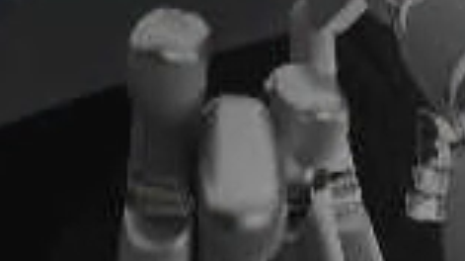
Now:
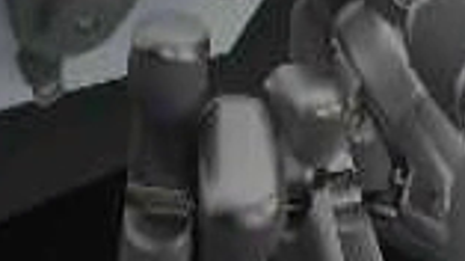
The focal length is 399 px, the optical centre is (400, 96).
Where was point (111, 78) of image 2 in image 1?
out of view
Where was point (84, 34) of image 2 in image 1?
out of view
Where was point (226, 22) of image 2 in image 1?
out of view
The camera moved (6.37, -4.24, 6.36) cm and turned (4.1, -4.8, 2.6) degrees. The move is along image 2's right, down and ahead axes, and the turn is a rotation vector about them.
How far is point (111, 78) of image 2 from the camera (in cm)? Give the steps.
In image 1: out of view, so can't triangulate
Depth by eye ≈ 21.0 cm
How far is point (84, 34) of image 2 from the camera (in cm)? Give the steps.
In image 1: out of view, so can't triangulate
Depth by eye ≈ 13.8 cm
